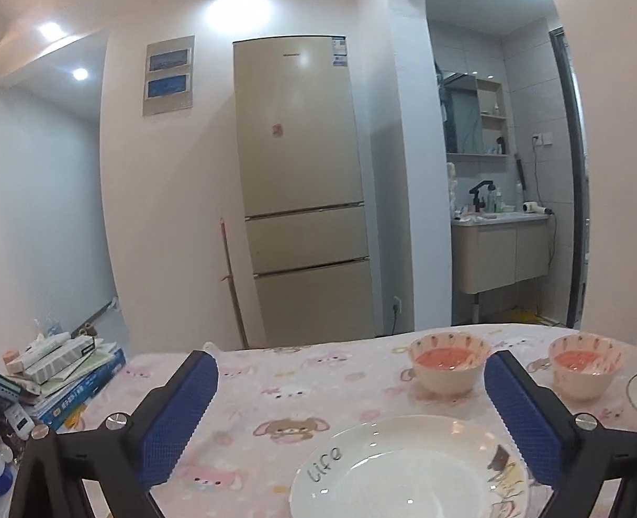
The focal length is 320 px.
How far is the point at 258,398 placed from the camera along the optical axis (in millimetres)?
462

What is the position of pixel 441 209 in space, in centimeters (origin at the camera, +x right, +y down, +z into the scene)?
(63.2, -25.9, 156.2)

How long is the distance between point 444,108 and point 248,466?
2249mm

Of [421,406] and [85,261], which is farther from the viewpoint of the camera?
[85,261]

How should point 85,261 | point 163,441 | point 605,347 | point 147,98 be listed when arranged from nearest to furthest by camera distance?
point 163,441 → point 605,347 → point 147,98 → point 85,261

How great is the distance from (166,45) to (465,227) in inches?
84.18

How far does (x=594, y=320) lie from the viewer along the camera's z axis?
0.562 metres

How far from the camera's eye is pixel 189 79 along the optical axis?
1.611 meters

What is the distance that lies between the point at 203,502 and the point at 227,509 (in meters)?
0.031

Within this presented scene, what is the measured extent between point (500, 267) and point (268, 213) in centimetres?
135.4

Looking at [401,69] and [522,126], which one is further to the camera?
[522,126]

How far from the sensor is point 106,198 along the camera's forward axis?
164.4 cm

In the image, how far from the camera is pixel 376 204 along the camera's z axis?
196.8 cm

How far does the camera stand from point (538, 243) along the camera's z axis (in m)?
1.724

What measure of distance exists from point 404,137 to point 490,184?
79.6 cm

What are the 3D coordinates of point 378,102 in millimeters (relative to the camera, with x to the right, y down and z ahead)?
(329, -904, 1674)

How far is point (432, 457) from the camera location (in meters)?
0.283

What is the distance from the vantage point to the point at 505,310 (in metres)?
2.281

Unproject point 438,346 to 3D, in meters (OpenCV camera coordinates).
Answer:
(0.190, 0.142, 0.475)

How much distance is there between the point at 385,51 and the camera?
1.466 metres

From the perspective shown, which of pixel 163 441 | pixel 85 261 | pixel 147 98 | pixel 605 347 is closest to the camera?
pixel 163 441

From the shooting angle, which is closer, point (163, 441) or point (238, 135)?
point (163, 441)

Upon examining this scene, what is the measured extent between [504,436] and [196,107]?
199.4 cm
